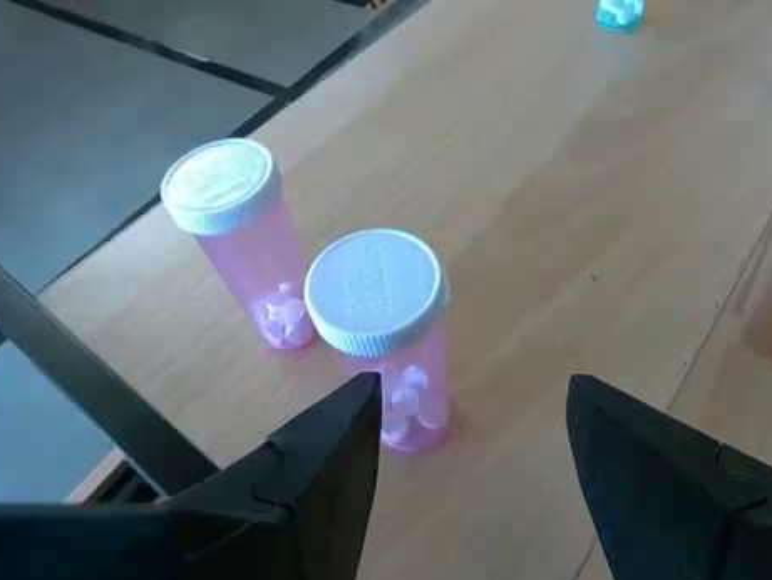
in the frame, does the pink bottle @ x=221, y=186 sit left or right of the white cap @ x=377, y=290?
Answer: left
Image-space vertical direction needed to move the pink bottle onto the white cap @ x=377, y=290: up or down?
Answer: down
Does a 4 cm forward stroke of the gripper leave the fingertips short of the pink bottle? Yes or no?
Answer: no
